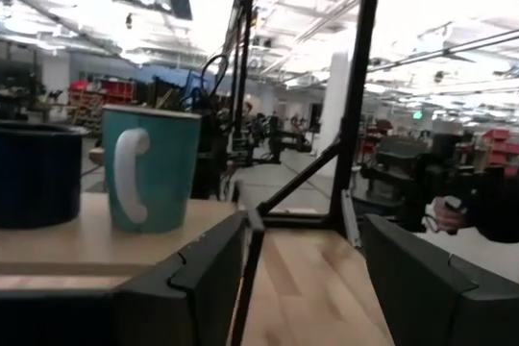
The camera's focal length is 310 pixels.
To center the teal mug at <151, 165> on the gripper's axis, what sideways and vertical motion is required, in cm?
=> Left: 13.0 cm, then down: 3.4 cm.
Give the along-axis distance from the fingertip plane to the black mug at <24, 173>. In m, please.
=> 0.155 m.
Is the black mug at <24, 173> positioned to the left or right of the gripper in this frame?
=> Left.
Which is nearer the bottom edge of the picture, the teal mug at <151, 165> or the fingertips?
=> The fingertips.
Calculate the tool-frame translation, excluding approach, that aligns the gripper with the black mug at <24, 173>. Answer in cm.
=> Left: 23.4 cm, then down: 3.4 cm.
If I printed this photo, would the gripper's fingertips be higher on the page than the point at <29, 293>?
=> Yes.
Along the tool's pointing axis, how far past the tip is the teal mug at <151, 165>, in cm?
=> 17.5 cm.
